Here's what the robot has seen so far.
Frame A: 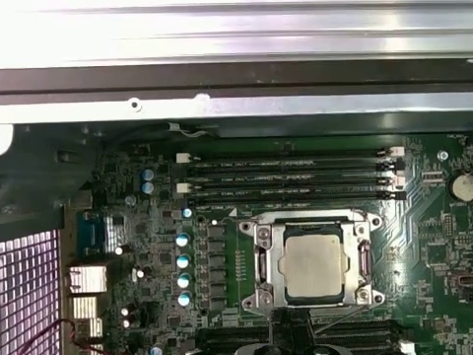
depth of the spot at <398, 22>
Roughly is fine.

295 mm.

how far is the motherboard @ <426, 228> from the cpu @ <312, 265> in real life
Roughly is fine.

89 mm.

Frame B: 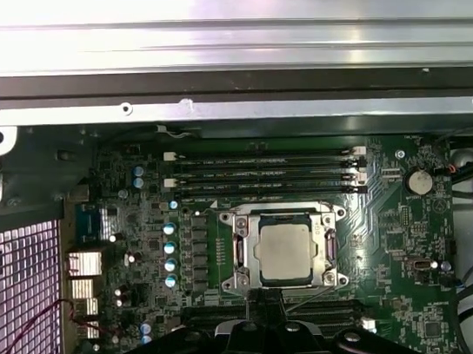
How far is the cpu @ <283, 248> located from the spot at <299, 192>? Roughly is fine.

46 mm.

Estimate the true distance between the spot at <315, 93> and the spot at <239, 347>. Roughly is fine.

92 mm.

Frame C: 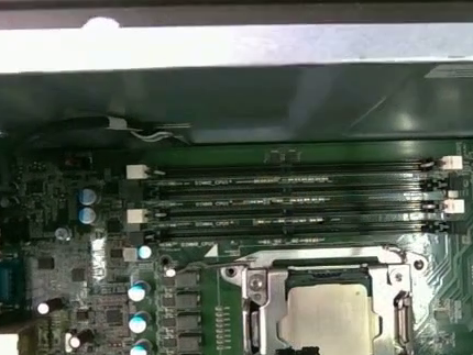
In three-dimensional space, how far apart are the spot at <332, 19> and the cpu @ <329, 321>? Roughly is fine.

167 mm.

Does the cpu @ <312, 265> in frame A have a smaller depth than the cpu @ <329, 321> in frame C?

No.

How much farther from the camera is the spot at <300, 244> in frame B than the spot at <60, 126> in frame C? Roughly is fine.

109 mm.

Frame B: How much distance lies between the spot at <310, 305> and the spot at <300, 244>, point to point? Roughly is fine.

52 mm.

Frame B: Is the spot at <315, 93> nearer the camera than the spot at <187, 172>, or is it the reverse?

The spot at <315, 93>.

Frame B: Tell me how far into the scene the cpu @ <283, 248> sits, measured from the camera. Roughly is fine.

273 mm.

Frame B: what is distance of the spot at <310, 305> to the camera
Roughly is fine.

279 mm.

